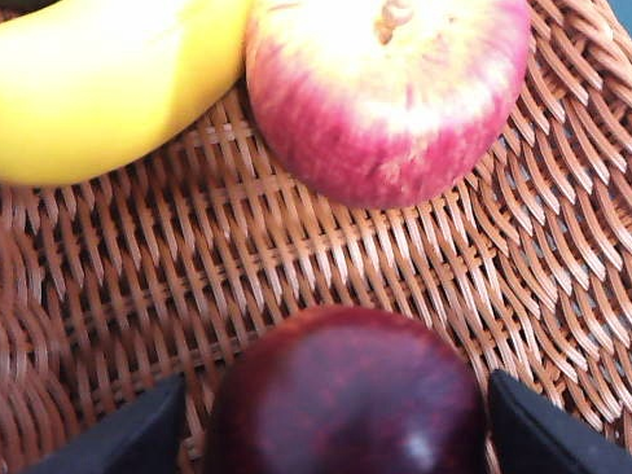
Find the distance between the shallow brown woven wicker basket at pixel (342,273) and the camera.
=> About 175 millimeters
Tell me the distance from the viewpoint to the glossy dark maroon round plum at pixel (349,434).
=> About 100 millimeters
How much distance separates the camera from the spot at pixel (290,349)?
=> About 110 millimeters
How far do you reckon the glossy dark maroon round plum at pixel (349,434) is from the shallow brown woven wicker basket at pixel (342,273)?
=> About 79 millimeters
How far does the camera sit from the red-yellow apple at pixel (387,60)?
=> About 127 millimeters
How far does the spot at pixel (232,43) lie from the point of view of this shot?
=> About 156 millimeters
